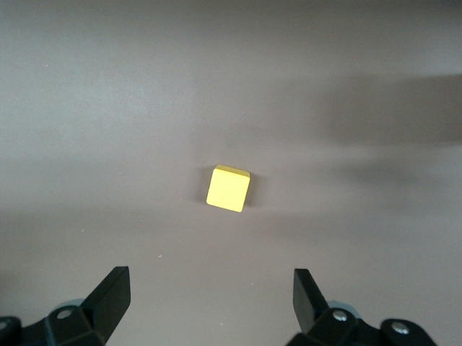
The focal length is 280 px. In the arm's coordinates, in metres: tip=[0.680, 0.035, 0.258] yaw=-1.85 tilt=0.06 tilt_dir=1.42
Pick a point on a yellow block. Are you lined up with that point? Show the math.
Yellow block: pixel (229, 182)
Spot straight below the gripper: (232, 198)
Offset right in the image ~ -0.003 m
Offset up in the image ~ 0.023 m
Image right, in the arm's axes = (cos(yaw), sin(yaw)) = (cos(-1.85), sin(-1.85)) = (-0.276, -0.961)
Image up, in the arm's axes = (-sin(yaw), cos(yaw)) = (0.961, -0.276)
Move = offset right * image right + offset up * image up = -0.003 * (-0.276, -0.961) + 0.023 * (0.961, -0.276) = (0.023, -0.003) m
Goal = tip + move = (0.680, 0.035) + (0.023, -0.003) = (0.703, 0.032) m
Length of the move = sqrt(0.023**2 + (-0.003)**2) = 0.023 m
Lined up (within 0.02 m)? 0.023 >= 0.02, so no
